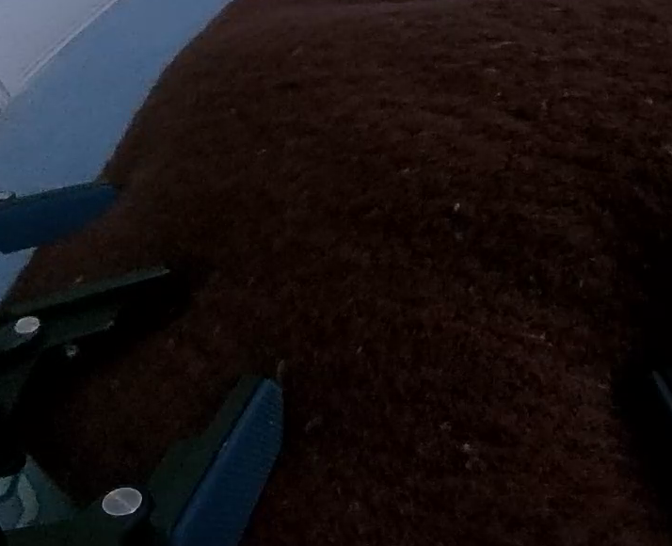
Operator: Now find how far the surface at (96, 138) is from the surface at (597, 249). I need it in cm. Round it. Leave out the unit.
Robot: 42
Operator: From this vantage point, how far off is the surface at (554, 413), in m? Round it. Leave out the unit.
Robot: 0.10
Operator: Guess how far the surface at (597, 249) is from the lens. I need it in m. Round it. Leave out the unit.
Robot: 0.11
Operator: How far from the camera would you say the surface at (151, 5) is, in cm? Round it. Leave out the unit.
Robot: 66
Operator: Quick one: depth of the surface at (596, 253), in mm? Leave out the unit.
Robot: 105
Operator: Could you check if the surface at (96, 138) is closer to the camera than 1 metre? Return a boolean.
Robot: true
